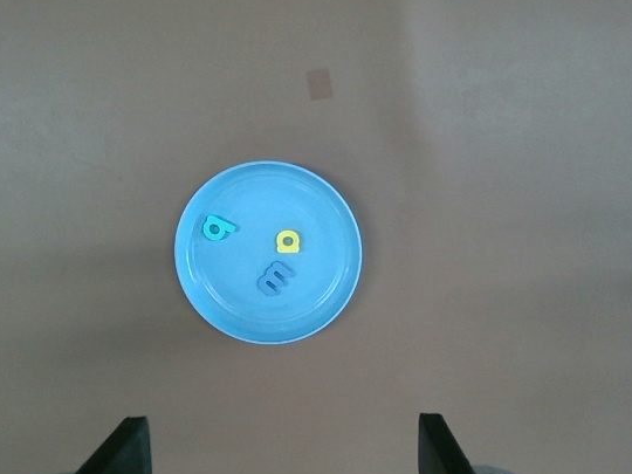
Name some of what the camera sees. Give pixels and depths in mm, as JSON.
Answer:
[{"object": "blue plate", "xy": [311, 270], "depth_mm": 502}]

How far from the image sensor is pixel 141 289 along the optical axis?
0.51 metres

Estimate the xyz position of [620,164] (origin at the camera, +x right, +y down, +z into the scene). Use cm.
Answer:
(33.1, -7.9, 49.2)

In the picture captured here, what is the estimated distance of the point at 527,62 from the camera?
47.5 centimetres

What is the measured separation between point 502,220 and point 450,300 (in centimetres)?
10.6

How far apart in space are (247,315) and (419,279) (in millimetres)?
197

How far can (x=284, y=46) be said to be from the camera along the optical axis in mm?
471

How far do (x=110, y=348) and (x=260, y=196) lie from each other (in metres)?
0.25

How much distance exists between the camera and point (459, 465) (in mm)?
114

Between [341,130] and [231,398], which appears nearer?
[341,130]

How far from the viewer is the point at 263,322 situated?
504 mm

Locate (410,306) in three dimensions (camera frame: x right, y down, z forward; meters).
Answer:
(0.107, 0.079, 0.514)

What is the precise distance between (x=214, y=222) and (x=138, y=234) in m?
0.09

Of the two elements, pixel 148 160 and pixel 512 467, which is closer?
pixel 148 160

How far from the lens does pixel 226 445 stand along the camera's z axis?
0.54 m

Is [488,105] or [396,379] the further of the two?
[396,379]

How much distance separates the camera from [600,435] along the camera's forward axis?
0.54m

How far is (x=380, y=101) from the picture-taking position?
480 millimetres
